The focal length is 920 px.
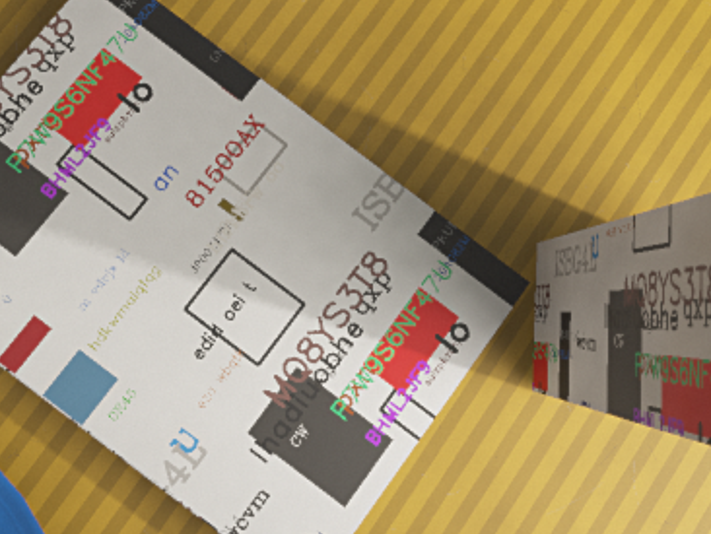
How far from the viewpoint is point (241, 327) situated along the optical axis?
418mm

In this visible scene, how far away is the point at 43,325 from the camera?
0.412 metres

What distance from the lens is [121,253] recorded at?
41.6 centimetres

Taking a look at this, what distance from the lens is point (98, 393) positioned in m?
0.412

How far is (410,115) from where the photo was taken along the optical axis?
1.492 feet

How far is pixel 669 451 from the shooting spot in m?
0.455

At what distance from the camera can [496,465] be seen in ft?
1.473

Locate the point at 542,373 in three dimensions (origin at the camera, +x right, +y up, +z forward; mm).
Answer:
(87, -49, 434)

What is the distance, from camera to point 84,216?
41.5 cm

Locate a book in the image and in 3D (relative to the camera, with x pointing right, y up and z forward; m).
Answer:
(197, 274), at (-0.071, -0.003, 0.418)

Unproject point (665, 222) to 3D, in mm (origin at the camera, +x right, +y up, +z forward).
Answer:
(101, 15, 298)
